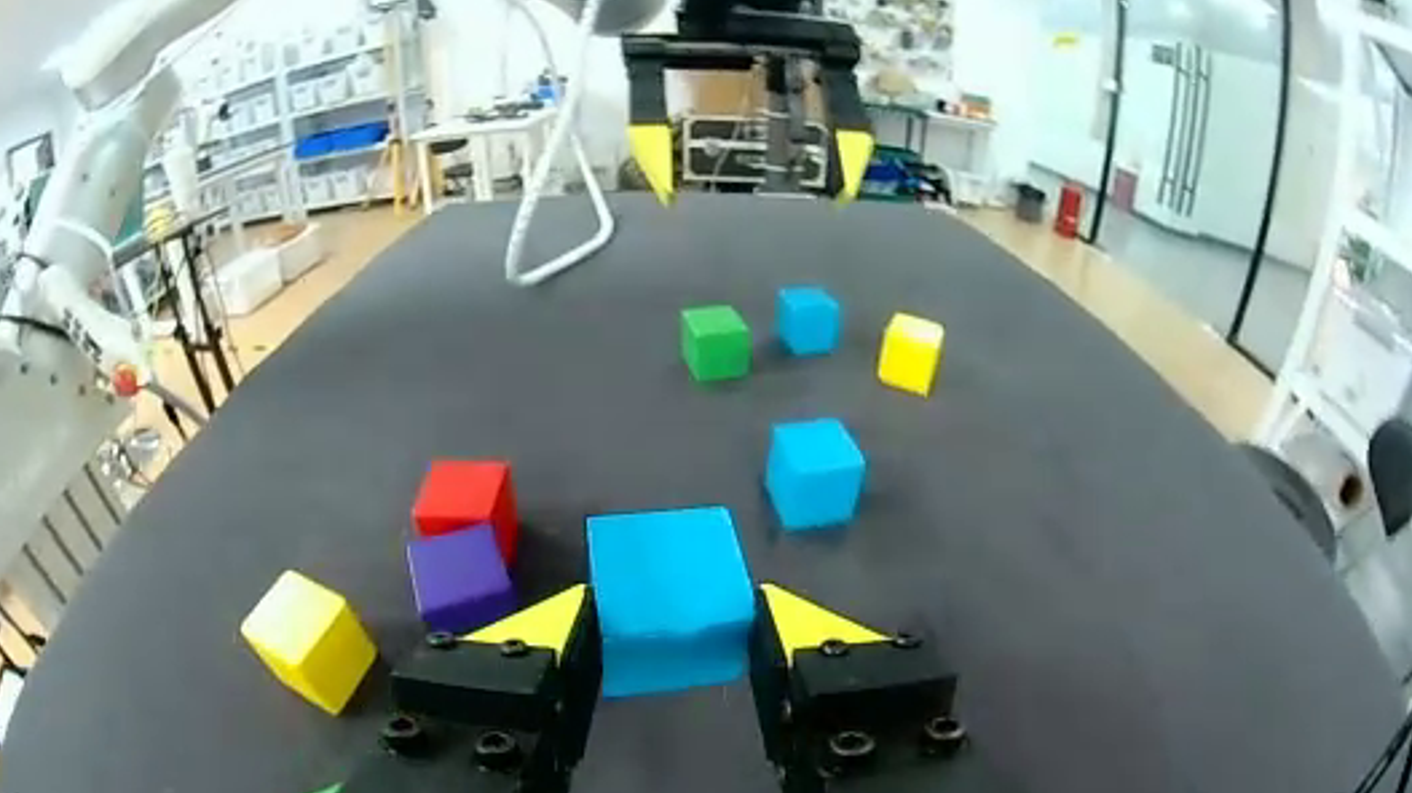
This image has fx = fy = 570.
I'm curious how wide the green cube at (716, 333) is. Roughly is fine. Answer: About 4 cm.
